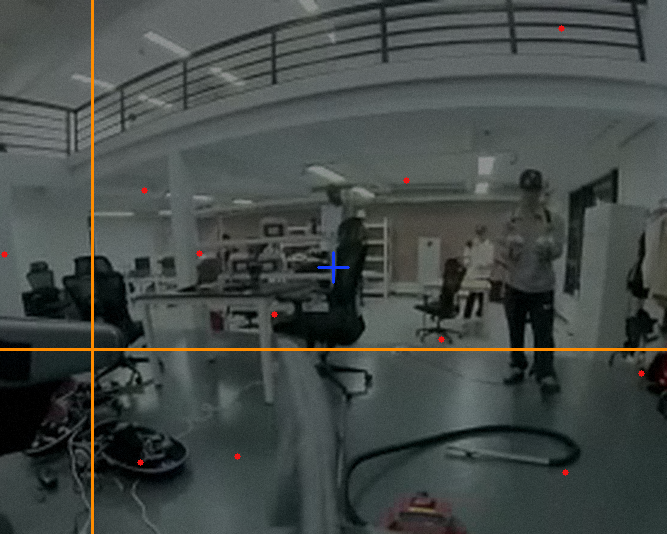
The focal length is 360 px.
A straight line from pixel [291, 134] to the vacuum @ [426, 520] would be 4.39 m long.
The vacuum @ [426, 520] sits 0.67 m from the camera.
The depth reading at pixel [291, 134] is 4.41 m.
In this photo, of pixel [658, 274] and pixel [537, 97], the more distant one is pixel [537, 97].
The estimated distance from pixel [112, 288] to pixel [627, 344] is 4.48 m.
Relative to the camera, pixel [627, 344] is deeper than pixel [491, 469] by 1.29 m.
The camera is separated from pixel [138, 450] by 1.47 m.
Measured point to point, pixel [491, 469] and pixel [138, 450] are 1.72 m apart.
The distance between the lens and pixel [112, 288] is 2.66 m.
